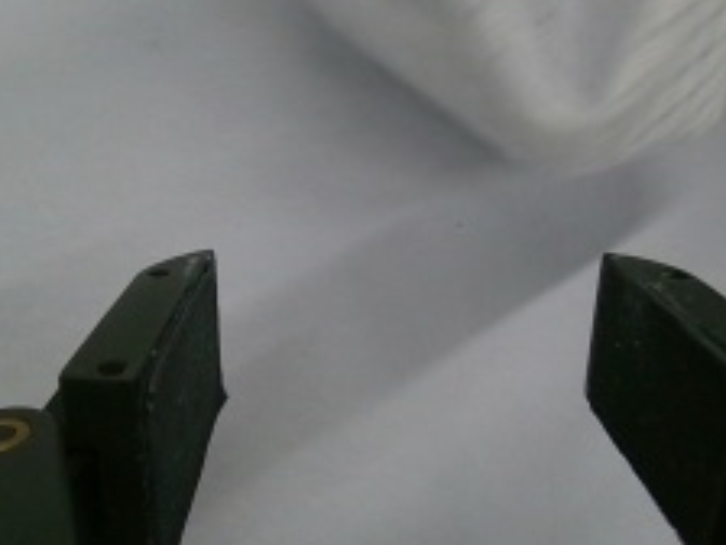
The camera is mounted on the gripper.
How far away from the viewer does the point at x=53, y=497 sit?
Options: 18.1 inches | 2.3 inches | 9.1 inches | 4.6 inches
2.3 inches

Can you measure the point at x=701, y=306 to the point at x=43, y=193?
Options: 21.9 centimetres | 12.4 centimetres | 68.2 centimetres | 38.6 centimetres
12.4 centimetres

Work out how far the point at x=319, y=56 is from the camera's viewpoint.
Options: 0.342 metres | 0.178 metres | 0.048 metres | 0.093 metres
0.178 metres

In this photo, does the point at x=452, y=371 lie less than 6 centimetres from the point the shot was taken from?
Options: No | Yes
No

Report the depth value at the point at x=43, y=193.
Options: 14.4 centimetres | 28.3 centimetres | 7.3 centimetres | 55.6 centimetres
14.4 centimetres

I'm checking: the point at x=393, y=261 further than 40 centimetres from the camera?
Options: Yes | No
No

